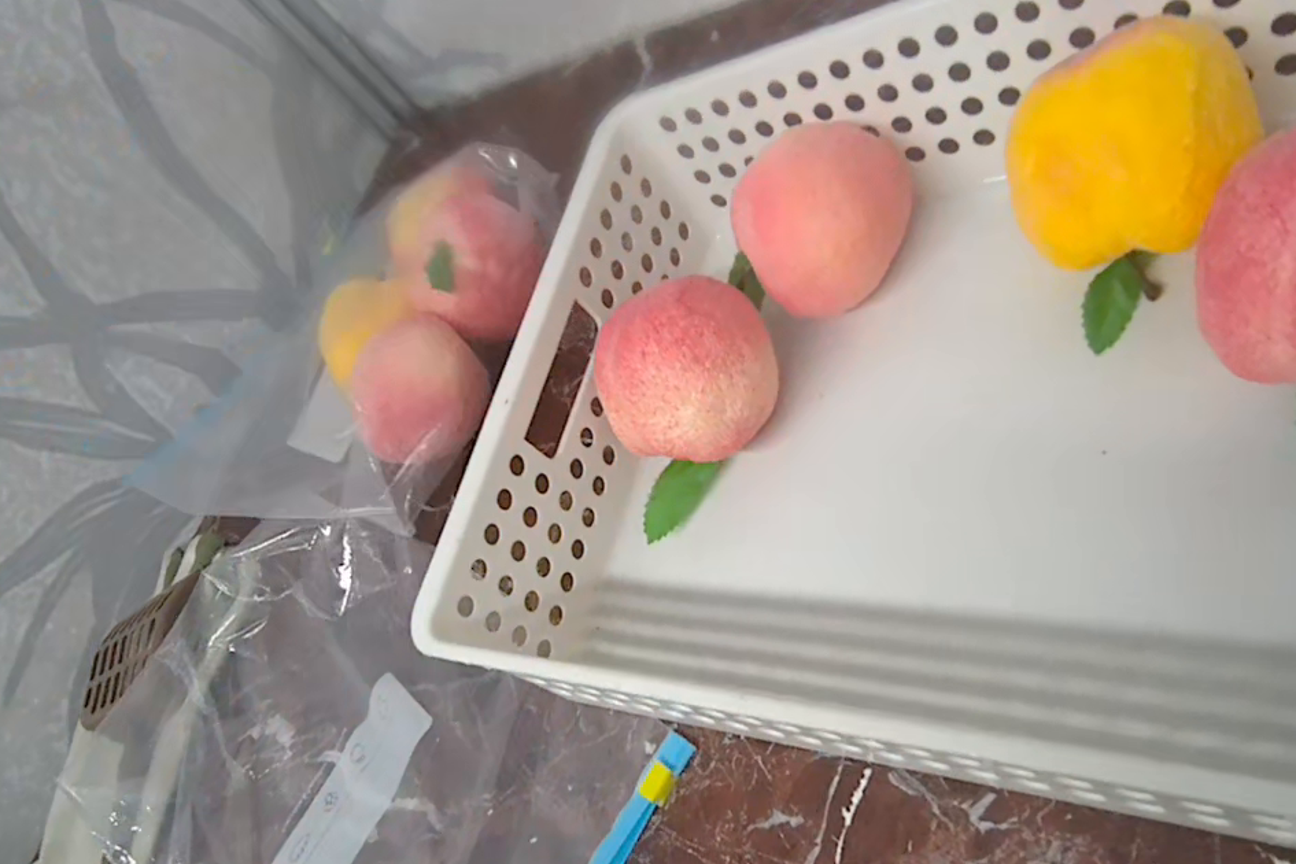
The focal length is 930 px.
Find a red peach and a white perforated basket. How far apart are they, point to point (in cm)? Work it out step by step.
Red peach: at (680, 349), depth ≈ 35.8 cm
White perforated basket: at (1037, 571), depth ≈ 31.1 cm
Gap in the image plane ≈ 14.3 cm
Depth gap = 35.8 − 31.1 = 4.7 cm
Total distance = √(gap in the image plane² + depth gap²) = √(14.3² + 4.7²) = 15.1 cm
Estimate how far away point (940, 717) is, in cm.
31.0
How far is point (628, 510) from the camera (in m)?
0.432
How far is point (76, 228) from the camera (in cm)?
67.0
